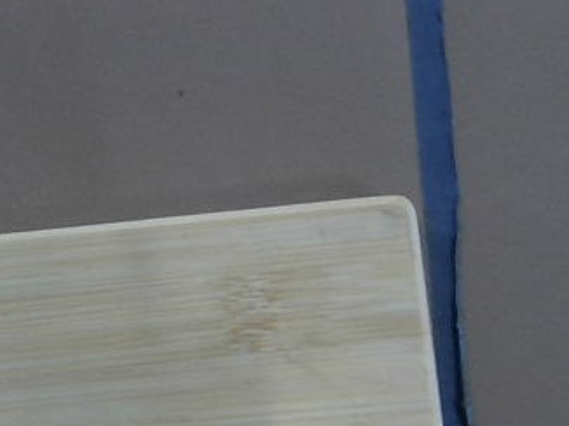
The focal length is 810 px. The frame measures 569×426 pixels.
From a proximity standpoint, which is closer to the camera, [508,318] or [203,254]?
[203,254]

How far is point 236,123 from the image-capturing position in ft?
0.695

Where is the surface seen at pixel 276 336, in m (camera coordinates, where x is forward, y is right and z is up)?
(0.192, -0.002, -0.029)

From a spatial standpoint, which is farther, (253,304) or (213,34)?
(213,34)

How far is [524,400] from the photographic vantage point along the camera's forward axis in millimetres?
212

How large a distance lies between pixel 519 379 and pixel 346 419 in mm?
50

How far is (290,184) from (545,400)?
85 millimetres

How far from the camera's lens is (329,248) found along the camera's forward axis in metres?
0.196

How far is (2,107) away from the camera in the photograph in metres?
0.206

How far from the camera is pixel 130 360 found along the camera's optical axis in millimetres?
187

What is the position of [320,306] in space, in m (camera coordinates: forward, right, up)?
(0.194, 0.008, -0.022)

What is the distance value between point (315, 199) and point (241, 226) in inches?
1.02

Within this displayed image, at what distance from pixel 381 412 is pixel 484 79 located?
9.1cm

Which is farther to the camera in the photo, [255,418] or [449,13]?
[449,13]

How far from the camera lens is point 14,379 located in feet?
0.602

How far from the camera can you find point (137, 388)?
0.187 m

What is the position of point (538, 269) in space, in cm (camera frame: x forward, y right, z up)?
(21.6, 6.5, -1.5)

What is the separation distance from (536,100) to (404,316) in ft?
0.230

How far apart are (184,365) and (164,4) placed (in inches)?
3.71

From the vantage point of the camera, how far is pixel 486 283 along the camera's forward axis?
21.4cm

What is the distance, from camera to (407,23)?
0.220 m
